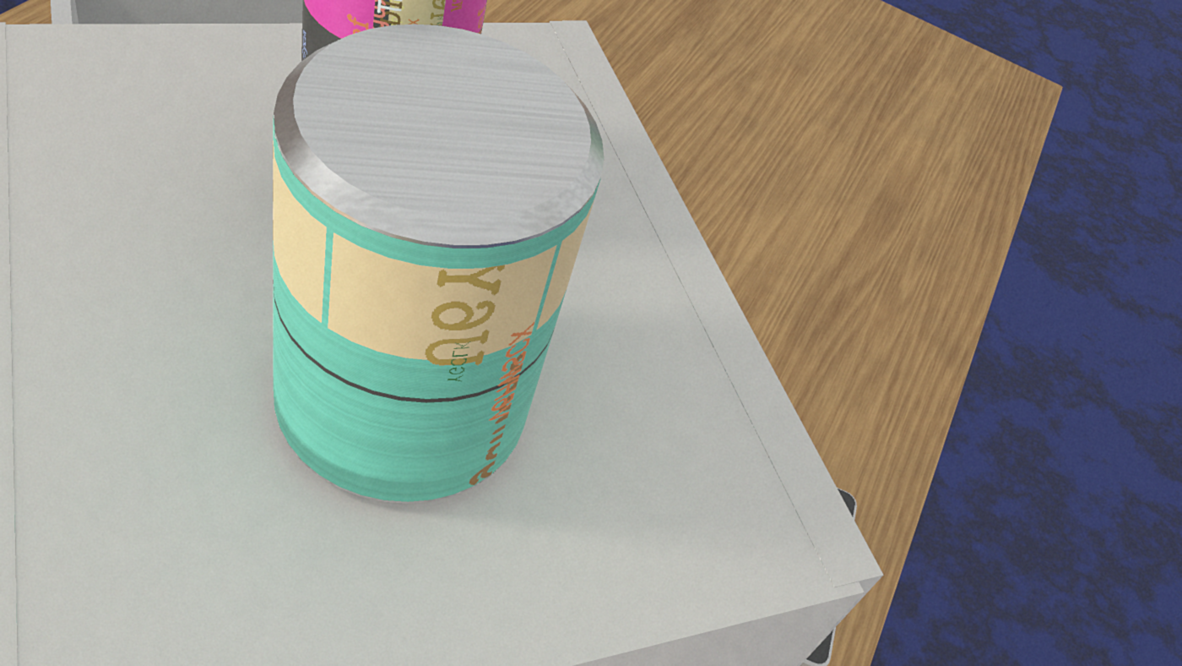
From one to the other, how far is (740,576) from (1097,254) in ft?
8.400

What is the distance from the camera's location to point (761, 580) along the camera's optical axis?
0.997ft

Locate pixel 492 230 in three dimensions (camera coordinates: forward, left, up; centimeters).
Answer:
(21.7, 2.0, 2.1)

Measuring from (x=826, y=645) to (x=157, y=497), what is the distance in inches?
20.06

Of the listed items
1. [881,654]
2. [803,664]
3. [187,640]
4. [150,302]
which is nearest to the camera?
[187,640]

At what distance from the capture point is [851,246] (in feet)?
3.153

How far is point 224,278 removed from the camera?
0.330 m

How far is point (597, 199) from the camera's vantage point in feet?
1.294

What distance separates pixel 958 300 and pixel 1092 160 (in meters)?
2.183

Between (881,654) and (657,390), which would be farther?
(881,654)

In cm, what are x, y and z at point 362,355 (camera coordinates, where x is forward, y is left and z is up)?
(24.3, 5.3, -0.5)

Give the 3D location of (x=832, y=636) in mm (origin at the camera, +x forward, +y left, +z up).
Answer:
(687, -158, -199)

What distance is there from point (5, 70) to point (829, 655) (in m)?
0.561

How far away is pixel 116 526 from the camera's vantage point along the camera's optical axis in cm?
27.1

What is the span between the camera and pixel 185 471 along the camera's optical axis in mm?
285

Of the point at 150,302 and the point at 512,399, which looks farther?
the point at 150,302

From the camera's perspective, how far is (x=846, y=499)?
762mm

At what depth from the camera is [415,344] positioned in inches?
9.34

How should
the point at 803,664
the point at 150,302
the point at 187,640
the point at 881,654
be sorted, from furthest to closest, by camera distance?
the point at 881,654 > the point at 803,664 > the point at 150,302 > the point at 187,640

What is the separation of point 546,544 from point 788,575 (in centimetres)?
7.2

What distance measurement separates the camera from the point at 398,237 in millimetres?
213

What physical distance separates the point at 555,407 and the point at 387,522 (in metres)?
0.066
